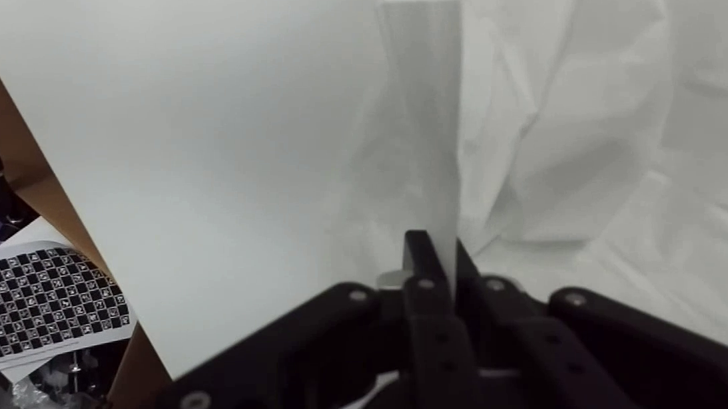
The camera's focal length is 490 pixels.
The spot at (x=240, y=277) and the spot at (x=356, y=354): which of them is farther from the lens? That's the spot at (x=240, y=277).
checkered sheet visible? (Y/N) Y
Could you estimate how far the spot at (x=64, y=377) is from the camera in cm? 88.1 centimeters.
